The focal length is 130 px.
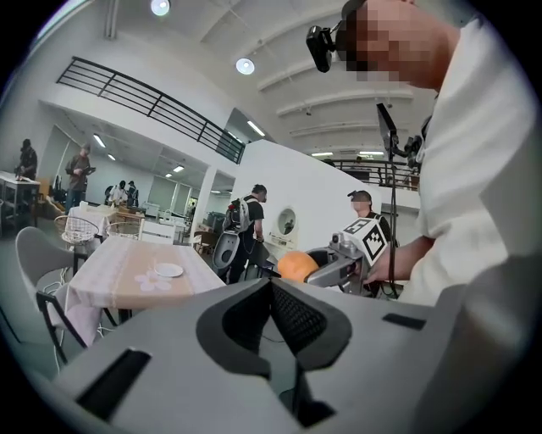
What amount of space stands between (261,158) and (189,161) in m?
2.499

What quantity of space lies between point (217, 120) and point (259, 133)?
3.061 metres

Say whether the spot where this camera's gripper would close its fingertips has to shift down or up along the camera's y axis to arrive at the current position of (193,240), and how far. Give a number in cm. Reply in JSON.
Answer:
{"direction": "down", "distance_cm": 44.9}

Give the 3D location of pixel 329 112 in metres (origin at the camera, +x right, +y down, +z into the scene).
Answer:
(2.583, -4.462, 4.347)

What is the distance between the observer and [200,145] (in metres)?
3.099

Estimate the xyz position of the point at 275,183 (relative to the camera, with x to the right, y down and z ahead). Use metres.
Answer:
(0.141, -0.808, 3.174)

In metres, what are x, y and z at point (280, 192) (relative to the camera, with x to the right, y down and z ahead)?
(0.256, -0.544, 3.035)

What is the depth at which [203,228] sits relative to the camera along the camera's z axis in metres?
3.020

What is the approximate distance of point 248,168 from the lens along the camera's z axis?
3926 millimetres

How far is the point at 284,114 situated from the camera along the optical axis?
5.034m

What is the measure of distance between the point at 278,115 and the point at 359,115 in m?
3.684

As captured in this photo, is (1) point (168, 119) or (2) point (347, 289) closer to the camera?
(2) point (347, 289)

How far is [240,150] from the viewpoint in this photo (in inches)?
170.73

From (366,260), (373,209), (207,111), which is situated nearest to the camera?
(366,260)

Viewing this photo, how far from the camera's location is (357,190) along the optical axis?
6.911ft

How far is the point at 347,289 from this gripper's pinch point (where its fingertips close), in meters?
0.198

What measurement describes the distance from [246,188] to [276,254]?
7.404 ft

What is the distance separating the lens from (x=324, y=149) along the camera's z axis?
6557 mm

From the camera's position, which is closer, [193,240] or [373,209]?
[373,209]

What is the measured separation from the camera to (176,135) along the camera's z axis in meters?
2.542

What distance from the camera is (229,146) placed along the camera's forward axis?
164.25 inches

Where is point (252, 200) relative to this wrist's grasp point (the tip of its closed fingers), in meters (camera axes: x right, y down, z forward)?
(-0.207, -0.226, 1.347)

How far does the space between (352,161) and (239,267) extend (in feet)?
14.592

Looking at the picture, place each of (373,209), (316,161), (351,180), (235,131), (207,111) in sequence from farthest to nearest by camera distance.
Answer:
(235,131)
(207,111)
(316,161)
(351,180)
(373,209)

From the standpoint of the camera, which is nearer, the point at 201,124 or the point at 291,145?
the point at 201,124

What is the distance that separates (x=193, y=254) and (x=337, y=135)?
7379 mm

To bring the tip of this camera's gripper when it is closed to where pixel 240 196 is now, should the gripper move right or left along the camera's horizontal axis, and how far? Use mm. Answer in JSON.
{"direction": "left", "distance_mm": 905}
